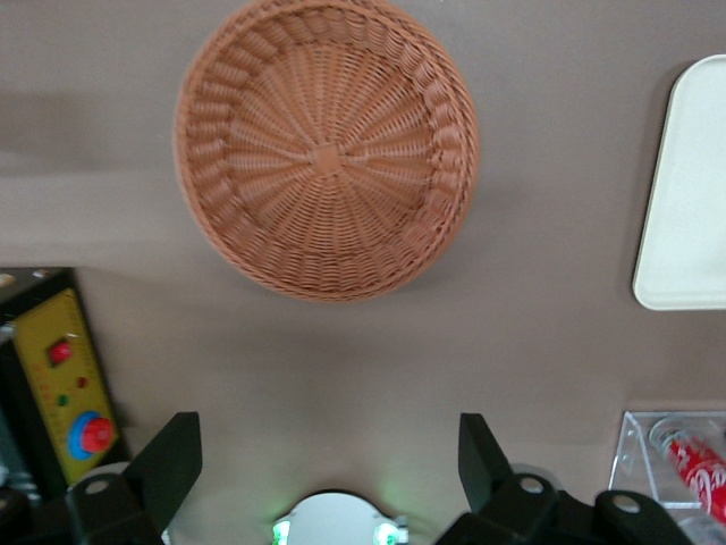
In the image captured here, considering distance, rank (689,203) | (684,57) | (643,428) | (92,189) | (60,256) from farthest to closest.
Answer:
(643,428) > (60,256) > (92,189) > (689,203) > (684,57)

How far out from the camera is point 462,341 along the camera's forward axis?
1.793 feet

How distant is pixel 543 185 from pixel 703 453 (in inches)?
14.57

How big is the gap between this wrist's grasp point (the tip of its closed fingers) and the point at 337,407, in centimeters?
44.8

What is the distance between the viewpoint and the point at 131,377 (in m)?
0.59

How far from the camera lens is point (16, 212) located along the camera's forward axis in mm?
515

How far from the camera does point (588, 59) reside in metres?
0.42

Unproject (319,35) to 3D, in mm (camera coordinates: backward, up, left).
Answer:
(-414, 229, 44)

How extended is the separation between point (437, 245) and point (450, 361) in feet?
0.60

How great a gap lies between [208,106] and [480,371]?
1.434 ft

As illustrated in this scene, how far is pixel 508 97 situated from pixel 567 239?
0.553 feet

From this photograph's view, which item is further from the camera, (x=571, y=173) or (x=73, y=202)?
(x=73, y=202)

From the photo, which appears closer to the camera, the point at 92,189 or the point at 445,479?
the point at 92,189

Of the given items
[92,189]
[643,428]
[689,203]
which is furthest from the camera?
[643,428]

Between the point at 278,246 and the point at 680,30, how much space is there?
447mm

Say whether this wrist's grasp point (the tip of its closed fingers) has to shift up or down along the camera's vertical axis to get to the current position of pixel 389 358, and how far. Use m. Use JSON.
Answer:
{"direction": "down", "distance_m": 0.049}

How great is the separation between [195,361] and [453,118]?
0.44m

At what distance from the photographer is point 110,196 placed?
19.74 inches

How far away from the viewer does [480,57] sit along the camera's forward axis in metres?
0.43

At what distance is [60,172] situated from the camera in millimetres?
494

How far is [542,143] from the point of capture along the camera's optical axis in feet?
1.49

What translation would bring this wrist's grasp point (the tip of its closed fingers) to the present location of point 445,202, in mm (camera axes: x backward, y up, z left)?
(-279, 128, -92)

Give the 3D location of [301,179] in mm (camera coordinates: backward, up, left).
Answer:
(-476, 106, 70)

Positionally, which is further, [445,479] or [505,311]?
[445,479]

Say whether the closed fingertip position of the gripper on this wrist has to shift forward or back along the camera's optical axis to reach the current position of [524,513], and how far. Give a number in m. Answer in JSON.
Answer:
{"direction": "back", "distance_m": 0.070}

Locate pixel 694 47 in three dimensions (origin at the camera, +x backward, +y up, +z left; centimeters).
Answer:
(-41.5, 21.9, -31.1)

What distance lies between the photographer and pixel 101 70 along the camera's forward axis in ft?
1.48
